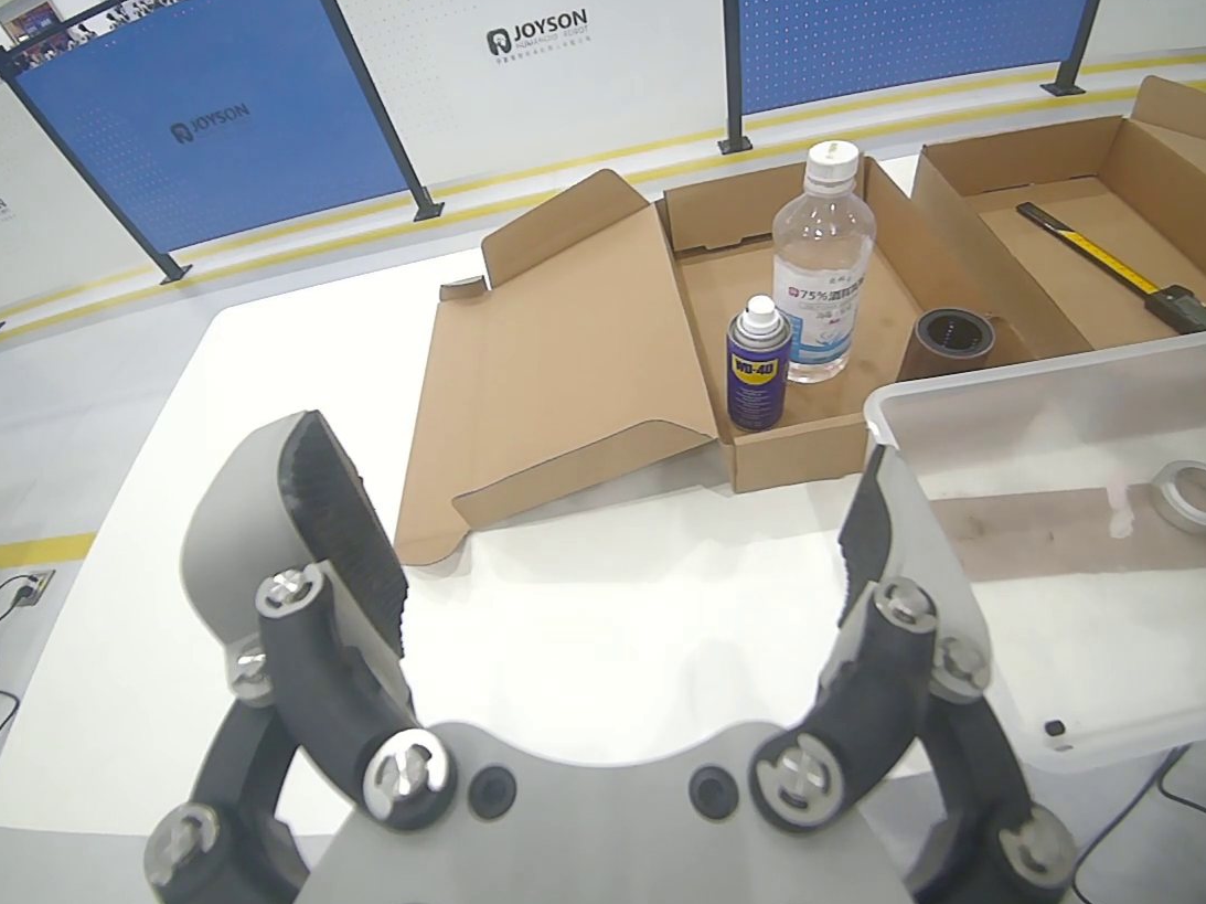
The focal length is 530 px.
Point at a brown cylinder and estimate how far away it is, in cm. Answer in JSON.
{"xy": [948, 341], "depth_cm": 37.2}
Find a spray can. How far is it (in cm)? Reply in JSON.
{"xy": [757, 341], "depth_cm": 35.3}
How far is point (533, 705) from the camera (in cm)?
33.2
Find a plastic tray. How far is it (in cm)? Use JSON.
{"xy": [1144, 661], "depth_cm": 27.5}
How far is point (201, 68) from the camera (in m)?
2.08
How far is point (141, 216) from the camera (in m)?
2.60
